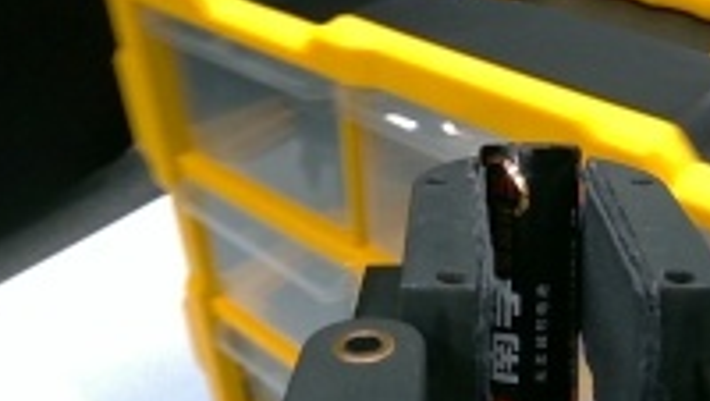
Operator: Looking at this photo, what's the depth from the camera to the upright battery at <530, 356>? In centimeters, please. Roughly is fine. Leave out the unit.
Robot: 10
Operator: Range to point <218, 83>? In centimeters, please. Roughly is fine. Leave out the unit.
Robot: 35
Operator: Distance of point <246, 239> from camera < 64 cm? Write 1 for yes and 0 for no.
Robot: 1
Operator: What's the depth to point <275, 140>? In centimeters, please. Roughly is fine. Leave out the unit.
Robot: 34
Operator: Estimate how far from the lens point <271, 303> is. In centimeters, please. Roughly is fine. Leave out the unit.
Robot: 41
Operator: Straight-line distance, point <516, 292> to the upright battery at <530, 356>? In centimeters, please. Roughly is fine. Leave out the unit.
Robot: 1
